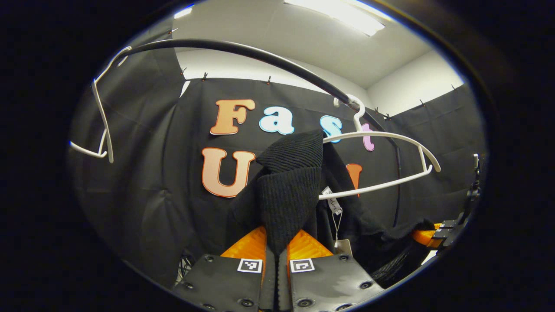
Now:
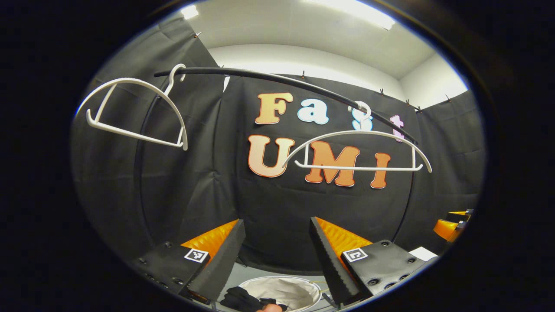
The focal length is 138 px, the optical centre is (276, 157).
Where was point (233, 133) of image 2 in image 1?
[187, 145]
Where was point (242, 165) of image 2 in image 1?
[195, 182]
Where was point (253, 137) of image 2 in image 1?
[207, 150]
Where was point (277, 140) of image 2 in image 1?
[235, 154]
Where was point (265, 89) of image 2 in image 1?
[225, 95]
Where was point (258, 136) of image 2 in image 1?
[213, 149]
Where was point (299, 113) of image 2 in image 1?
[261, 123]
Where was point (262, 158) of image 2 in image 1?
[217, 175]
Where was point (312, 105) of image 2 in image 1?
[276, 113]
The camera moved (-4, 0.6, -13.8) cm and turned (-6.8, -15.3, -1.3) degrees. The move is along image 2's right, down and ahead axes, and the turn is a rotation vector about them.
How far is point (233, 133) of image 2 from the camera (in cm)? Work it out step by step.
Match in image 1: (187, 145)
Lens distortion: too large to triangulate
Depth ≈ 105.0 cm
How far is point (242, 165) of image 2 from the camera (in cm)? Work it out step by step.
Match in image 1: (195, 182)
Lens distortion: too large to triangulate
Depth ≈ 105.6 cm
